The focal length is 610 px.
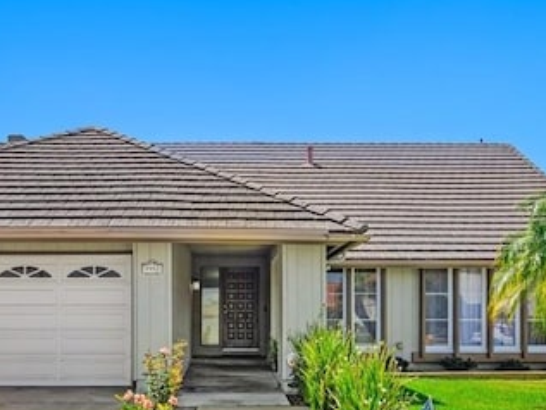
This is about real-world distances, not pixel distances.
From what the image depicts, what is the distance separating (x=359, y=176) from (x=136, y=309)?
10300mm

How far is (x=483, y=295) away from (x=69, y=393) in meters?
10.1

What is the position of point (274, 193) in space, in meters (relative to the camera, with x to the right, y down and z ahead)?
(0.01, -0.20, 11.37)

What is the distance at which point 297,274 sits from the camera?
10.3 metres

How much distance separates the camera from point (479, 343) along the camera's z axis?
15.0 meters

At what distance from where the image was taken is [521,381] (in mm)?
12175

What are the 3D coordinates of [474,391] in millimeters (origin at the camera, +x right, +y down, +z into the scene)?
(3371, 3156, 10458)

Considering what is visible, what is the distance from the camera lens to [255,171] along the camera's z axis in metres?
18.9

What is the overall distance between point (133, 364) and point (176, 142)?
39.3 ft

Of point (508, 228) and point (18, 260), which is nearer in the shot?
point (18, 260)

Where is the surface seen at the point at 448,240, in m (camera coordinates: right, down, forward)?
(4.31, 0.89, 15.45)

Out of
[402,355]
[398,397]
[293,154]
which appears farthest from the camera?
[293,154]

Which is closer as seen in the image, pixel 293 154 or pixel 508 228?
pixel 508 228

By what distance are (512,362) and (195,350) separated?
25.9 feet

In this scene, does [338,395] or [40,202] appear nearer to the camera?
[338,395]

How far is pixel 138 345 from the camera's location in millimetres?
9903

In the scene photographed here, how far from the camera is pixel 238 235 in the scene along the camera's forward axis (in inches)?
389

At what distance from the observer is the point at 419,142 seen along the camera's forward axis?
21.3m

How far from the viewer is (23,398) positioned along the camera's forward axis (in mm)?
9240

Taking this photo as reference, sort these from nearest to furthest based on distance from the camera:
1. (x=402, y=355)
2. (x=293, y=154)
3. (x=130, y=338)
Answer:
(x=130, y=338), (x=402, y=355), (x=293, y=154)

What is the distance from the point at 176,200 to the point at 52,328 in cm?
309

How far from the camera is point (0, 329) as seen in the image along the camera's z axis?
1026cm

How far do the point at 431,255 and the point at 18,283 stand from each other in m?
9.32
